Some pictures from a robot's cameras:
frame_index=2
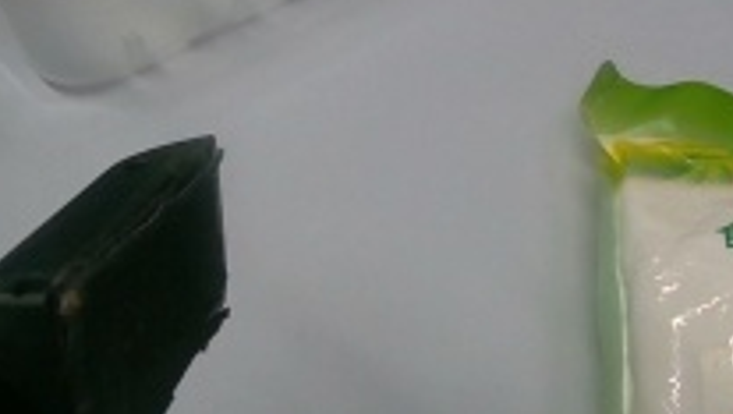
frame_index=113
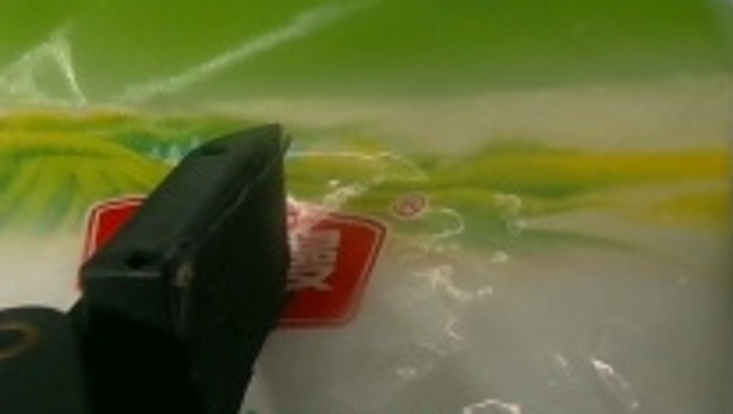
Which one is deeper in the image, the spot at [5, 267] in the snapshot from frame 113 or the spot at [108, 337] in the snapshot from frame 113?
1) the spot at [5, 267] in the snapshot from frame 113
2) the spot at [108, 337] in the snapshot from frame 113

1)

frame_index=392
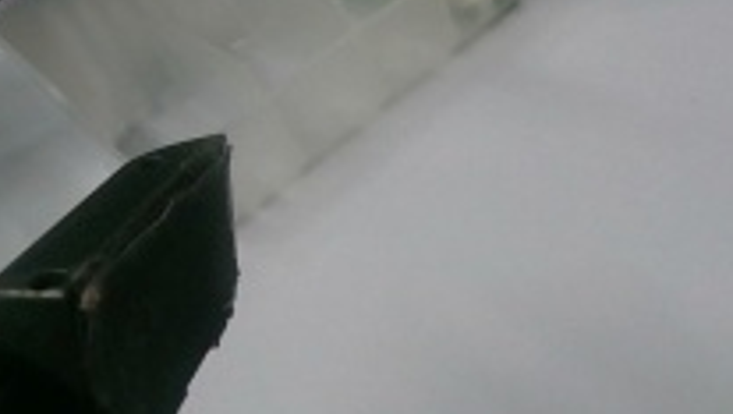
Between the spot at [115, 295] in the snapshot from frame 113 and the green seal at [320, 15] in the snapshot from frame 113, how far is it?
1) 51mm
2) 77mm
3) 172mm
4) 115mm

2)

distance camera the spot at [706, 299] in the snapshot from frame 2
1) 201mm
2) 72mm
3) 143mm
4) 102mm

1)

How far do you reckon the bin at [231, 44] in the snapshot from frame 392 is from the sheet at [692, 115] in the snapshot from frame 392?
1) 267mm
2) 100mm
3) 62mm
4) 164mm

1)

